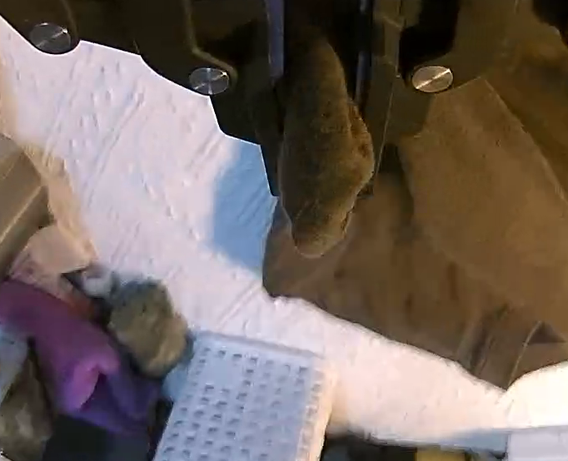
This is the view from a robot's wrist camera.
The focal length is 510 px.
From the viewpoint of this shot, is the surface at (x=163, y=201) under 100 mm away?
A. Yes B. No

B

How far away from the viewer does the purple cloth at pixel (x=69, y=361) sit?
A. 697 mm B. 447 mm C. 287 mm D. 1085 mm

C

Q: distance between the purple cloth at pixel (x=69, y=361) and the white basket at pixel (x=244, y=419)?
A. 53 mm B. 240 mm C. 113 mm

C

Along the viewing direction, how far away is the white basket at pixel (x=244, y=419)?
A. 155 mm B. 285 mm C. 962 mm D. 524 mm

B

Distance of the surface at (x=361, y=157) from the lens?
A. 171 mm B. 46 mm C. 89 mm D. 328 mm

C

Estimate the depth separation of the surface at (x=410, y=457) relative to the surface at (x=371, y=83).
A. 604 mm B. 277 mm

B

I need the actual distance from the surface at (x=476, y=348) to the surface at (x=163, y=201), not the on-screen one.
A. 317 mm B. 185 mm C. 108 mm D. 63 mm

B

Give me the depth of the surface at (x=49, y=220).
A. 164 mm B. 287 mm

B

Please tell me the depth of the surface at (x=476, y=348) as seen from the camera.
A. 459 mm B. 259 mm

B

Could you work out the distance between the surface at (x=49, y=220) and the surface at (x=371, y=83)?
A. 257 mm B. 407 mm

A

